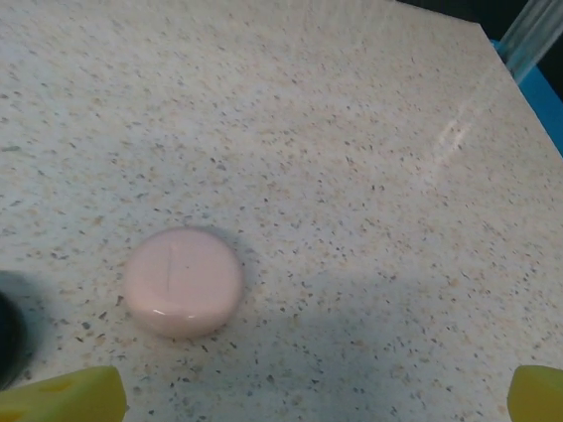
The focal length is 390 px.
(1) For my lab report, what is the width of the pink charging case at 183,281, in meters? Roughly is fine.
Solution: 0.05 m
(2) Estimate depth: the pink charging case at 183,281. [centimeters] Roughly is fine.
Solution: 16 cm
